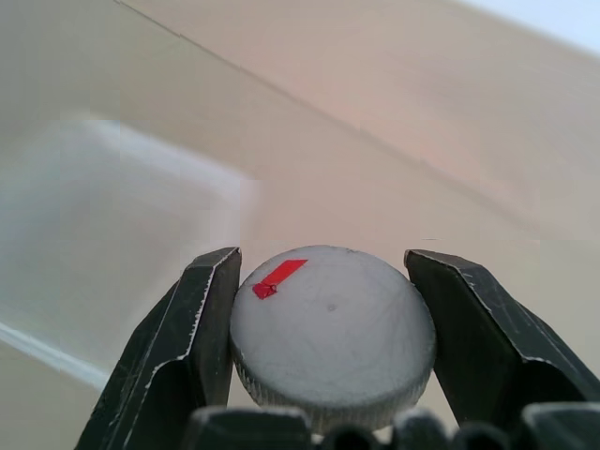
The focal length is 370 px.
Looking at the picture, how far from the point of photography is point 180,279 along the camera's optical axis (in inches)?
2.90

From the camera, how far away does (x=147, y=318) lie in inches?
2.61

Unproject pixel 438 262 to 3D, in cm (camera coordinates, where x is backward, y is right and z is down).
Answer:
(-8.3, 3.2, 0.9)

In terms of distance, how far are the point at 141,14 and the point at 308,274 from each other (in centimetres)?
40.2

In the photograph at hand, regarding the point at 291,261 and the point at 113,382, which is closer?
the point at 113,382

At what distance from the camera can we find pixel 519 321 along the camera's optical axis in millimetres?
63

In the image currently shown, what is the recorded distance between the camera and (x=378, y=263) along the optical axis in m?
0.094

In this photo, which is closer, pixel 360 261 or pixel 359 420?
pixel 359 420

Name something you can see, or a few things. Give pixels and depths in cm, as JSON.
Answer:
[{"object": "lid", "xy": [333, 327], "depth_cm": 7.7}]

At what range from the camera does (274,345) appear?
7.5cm

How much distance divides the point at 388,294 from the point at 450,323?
1.4 cm

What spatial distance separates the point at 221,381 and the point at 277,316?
0.017m

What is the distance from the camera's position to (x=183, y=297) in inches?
2.72

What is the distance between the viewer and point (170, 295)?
0.232 feet

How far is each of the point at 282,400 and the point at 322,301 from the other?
0.022 meters

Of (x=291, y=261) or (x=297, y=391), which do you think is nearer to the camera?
(x=297, y=391)

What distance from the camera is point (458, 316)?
72mm

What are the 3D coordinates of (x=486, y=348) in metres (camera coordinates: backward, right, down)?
(-0.064, 0.033, 0.021)
